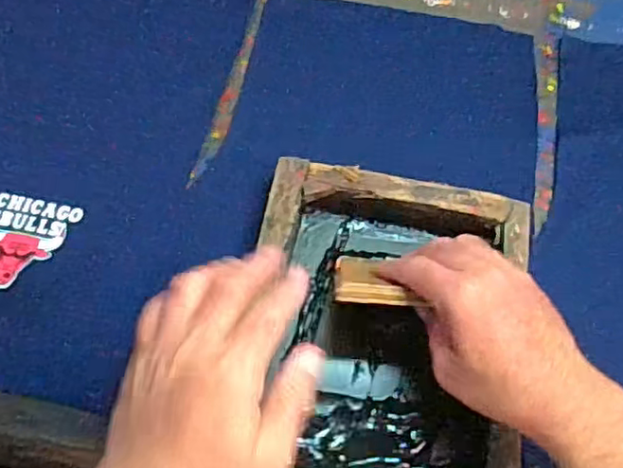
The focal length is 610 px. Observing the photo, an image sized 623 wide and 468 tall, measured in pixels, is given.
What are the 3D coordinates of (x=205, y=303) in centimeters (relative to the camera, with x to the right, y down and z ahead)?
(-6.2, 3.9, 37.2)

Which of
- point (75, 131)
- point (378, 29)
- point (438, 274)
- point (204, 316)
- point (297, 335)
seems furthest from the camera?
point (378, 29)

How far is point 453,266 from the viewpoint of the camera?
1.367 feet

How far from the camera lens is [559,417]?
0.368 meters

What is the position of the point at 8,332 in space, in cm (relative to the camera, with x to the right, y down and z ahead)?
(-25.8, 8.0, 55.1)

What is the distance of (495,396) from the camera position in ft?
1.259

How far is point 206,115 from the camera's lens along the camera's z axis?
24.24 inches

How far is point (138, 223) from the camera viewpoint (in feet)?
1.924

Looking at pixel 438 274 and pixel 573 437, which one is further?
pixel 438 274

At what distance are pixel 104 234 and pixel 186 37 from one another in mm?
232

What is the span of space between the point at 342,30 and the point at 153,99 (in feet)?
0.740

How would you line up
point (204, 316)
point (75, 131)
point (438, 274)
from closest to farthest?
point (204, 316) → point (438, 274) → point (75, 131)

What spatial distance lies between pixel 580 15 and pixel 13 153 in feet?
2.091

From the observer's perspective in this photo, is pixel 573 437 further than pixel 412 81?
No

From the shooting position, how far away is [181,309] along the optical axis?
371 mm

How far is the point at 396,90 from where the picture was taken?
0.654m

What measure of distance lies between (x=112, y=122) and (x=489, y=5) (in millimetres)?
444

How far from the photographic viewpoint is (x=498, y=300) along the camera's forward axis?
394mm

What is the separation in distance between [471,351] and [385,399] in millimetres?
149

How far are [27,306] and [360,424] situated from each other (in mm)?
304

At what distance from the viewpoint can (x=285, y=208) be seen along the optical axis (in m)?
0.532

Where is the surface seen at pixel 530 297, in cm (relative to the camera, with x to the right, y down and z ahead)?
(14.6, 4.0, 40.3)

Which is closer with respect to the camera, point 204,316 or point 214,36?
point 204,316
